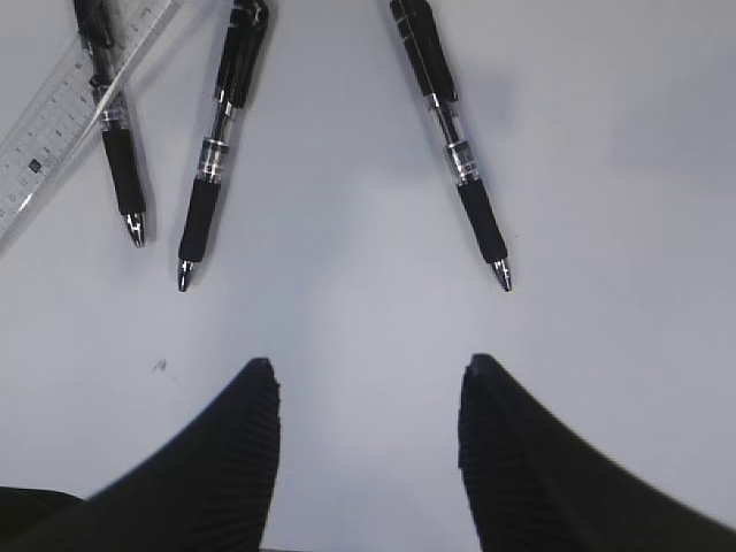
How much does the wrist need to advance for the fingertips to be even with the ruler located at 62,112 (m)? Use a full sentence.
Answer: Depth-wise, along the approach, the ruler located at 62,112 lies in front of the fingers by 0.164 meters.
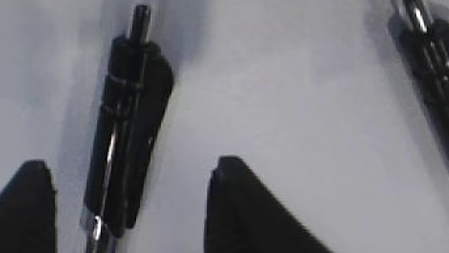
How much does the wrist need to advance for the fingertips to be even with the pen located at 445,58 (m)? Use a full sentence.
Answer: Depth-wise, along the approach, the pen located at 445,58 lies in front of the fingers by 0.030 meters.
